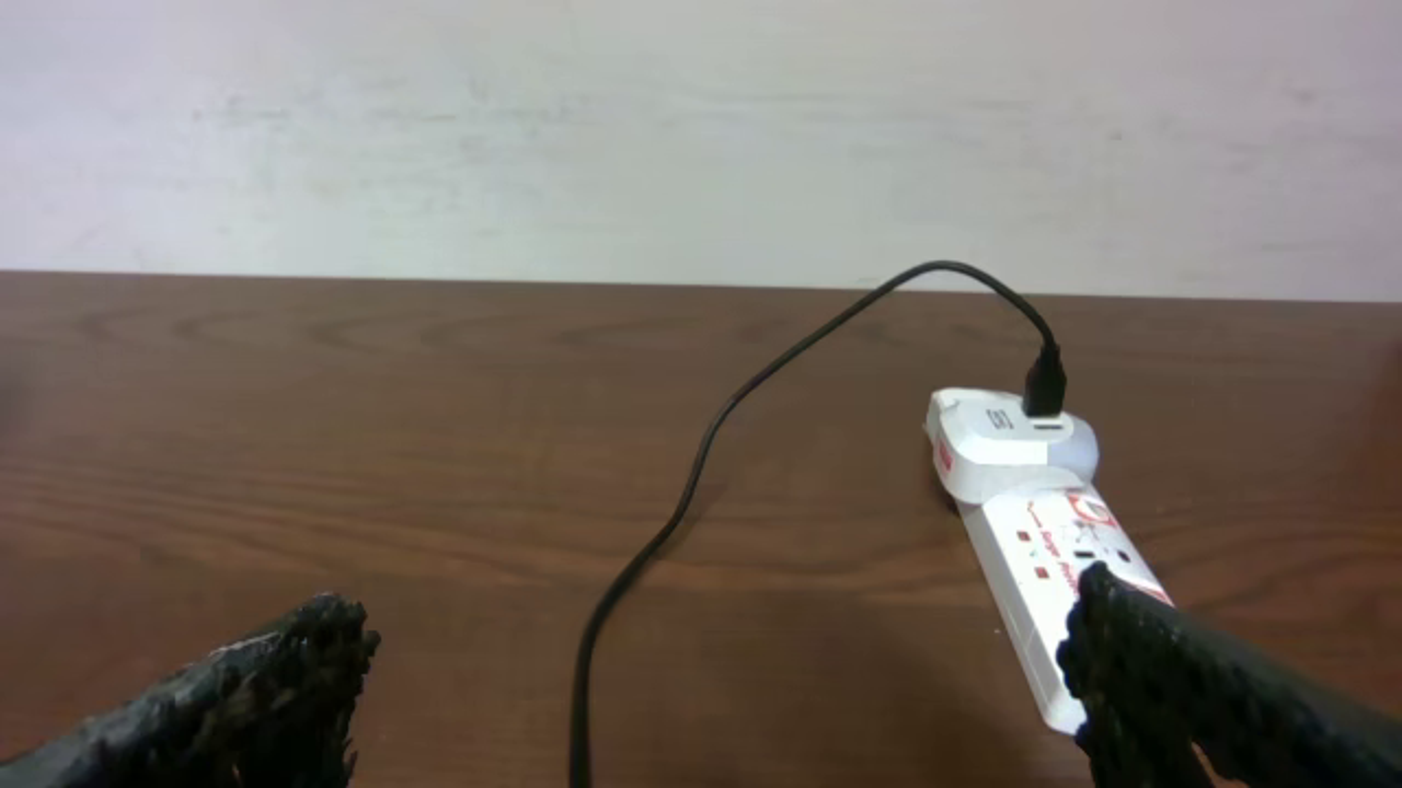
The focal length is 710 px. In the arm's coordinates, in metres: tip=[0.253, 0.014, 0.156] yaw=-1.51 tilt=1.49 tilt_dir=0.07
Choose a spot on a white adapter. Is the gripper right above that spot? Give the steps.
White adapter: at (1015, 460)
Going straight down, the gripper lands: below the image
Error right in the image ~ 0.144 m
Error up in the image ~ 0.204 m
Image right, in the arm's axes = (cos(yaw), sin(yaw)) = (cos(-1.51), sin(-1.51)) = (0.061, -0.998)
Image up, in the arm's axes = (-sin(yaw), cos(yaw)) = (0.998, 0.061)
Move = error right * image right + error up * image up = 0.144 * (0.061, -0.998) + 0.204 * (0.998, 0.061) = (0.212, -0.131) m
Goal = tip + move = (0.253, 0.014) + (0.212, -0.131) = (0.465, -0.117) m
Distance to move = sqrt(0.212**2 + (-0.131)**2) = 0.249 m
Lined up (within 0.02 m)? 0.249 >= 0.02, so no
